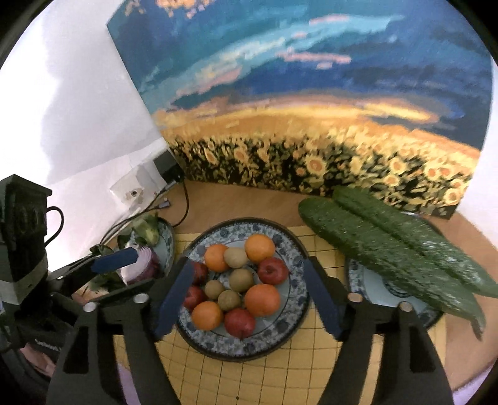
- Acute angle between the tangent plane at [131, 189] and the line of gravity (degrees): 6
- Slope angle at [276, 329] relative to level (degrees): 22
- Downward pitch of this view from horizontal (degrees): 44
